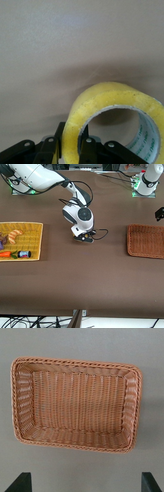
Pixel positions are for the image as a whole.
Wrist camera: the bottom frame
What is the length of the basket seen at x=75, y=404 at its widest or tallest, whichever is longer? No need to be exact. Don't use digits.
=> Three hundred thirty-one millimetres
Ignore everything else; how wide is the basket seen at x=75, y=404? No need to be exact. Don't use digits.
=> Two hundred thirty-six millimetres
